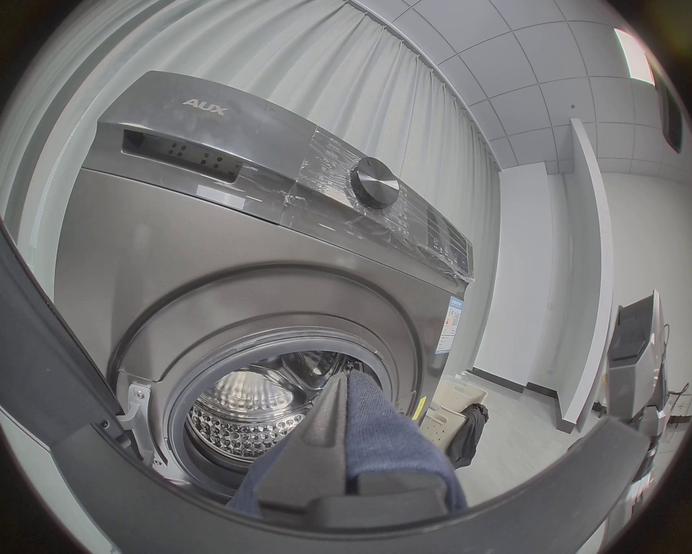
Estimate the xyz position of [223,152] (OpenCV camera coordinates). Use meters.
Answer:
(-0.098, -0.099, 0.115)

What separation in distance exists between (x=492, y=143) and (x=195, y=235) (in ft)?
10.291

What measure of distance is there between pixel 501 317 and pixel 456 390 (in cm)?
166.7

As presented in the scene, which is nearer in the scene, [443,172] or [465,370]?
[443,172]

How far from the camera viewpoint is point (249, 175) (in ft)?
0.440

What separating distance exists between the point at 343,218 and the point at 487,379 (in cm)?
268.2

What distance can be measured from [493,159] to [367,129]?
2.400 metres

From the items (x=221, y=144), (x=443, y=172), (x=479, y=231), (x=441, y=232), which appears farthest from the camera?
(x=479, y=231)

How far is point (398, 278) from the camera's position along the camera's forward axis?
9.26 inches

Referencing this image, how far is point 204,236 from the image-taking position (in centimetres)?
12.6

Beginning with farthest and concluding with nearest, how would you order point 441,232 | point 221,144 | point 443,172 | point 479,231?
point 479,231 > point 443,172 > point 441,232 > point 221,144

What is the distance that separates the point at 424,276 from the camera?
26.3cm

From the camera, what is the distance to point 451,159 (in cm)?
132.0

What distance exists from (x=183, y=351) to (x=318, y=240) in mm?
165

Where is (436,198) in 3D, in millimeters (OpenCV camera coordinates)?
(656, -560, 1220)

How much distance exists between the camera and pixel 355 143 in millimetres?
842

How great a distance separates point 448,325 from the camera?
12.77 inches

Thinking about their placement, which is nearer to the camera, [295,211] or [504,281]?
[295,211]

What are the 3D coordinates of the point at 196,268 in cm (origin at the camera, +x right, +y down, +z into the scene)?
(-12.0, -0.6, 12.6)

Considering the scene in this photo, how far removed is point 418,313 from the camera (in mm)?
268

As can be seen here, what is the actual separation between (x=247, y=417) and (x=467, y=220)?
6.495 feet

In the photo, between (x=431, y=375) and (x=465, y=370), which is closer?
(x=431, y=375)

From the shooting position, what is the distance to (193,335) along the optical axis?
5.31 inches
